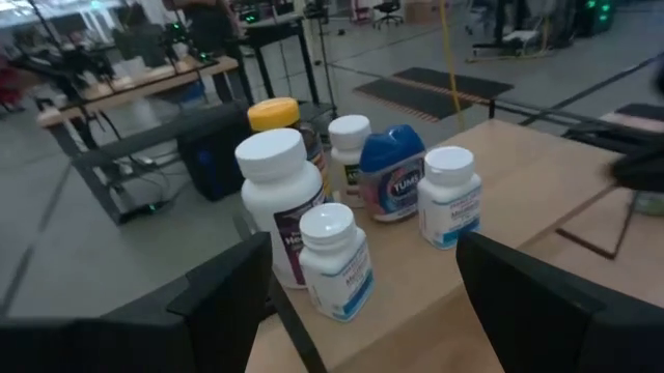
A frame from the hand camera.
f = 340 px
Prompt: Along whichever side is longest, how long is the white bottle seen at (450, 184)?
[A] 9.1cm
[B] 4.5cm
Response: A

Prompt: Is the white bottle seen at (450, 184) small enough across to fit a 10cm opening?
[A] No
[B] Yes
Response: B

